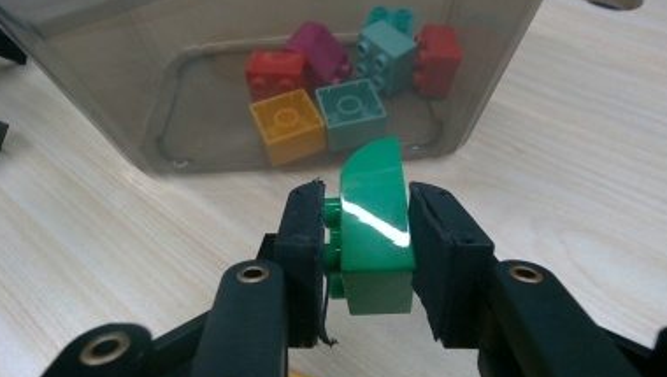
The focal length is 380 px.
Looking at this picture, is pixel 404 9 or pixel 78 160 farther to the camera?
pixel 78 160

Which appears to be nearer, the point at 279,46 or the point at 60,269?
the point at 279,46

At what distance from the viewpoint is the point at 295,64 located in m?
0.149

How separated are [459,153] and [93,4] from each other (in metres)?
0.185

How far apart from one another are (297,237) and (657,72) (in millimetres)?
310

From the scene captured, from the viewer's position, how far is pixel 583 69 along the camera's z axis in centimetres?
26.5

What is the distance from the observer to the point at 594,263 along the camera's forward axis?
179mm

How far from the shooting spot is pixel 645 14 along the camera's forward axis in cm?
30.5

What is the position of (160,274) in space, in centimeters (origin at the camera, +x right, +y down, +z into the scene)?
(-8.2, 4.1, 18.0)

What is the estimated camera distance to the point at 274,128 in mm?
183

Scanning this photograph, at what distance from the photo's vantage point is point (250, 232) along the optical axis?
192 mm

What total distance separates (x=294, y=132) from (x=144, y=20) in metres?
0.079

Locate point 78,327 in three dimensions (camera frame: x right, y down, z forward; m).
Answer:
(-0.112, 0.061, 0.166)

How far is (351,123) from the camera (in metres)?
0.184

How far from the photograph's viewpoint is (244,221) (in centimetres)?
19.6

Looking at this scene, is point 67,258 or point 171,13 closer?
point 171,13

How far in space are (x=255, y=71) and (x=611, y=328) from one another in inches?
7.24

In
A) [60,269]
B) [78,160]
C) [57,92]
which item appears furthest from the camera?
[57,92]

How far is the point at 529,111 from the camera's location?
0.242 metres

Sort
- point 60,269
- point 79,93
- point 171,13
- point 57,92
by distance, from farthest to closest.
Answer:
1. point 57,92
2. point 60,269
3. point 79,93
4. point 171,13

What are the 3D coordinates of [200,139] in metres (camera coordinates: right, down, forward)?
(-0.065, -0.024, 0.186)

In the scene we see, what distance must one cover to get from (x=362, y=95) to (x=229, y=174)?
9.2cm

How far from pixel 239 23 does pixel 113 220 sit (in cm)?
13.0
